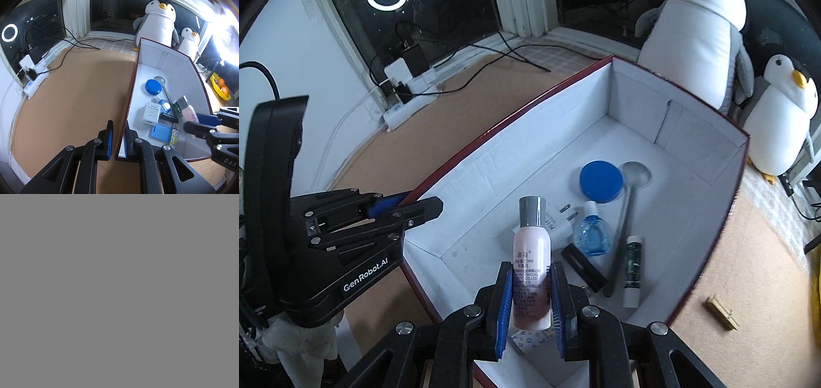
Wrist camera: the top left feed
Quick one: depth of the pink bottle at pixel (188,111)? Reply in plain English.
The z-distance from the camera to the pink bottle at pixel (188,111) is 4.0 inches.
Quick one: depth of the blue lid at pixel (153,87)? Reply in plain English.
The z-distance from the camera to the blue lid at pixel (153,87) is 9.3 inches.
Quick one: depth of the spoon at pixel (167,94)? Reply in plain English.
The z-distance from the camera to the spoon at pixel (167,94) is 9.7 inches.
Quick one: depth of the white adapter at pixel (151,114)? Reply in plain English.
The z-distance from the camera to the white adapter at pixel (151,114) is 7.3 inches.
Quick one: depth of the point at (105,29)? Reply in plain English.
The z-distance from the camera to the point at (105,29) is 17.6 inches.
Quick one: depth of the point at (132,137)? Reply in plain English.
The z-distance from the camera to the point at (132,137) is 3.3 inches.
